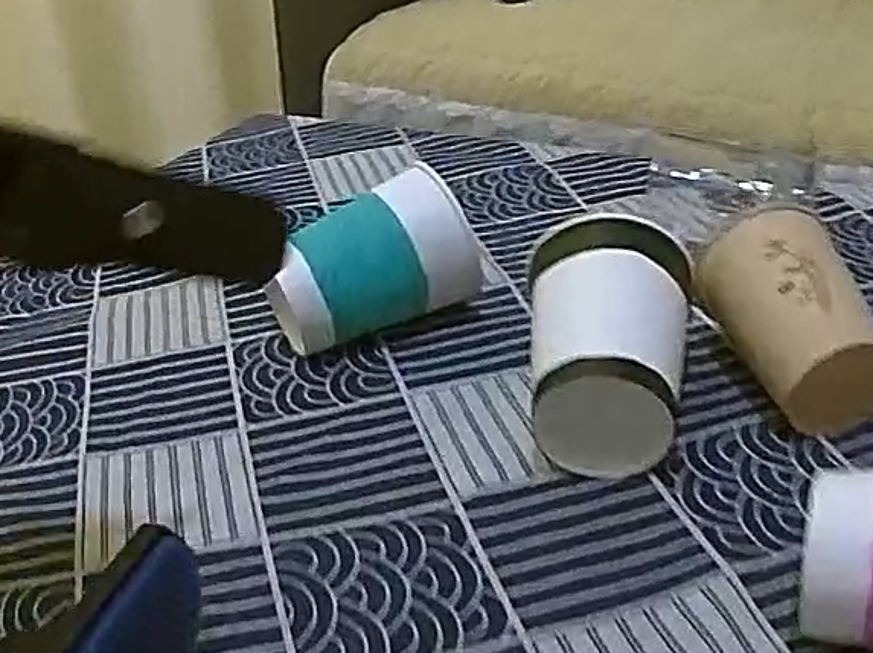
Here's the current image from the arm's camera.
**Question:** If the arm carries something sideways from the teal-banded cup at x=374, y=256 to the plain brown cup at x=793, y=320, which direction does it move across the picture, right or left?
**Answer:** right

**Question:** Would a robot that believes the plain brown cup at x=793, y=320 is further left than the teal-banded cup at x=374, y=256 in this view be mistaken?
**Answer:** yes

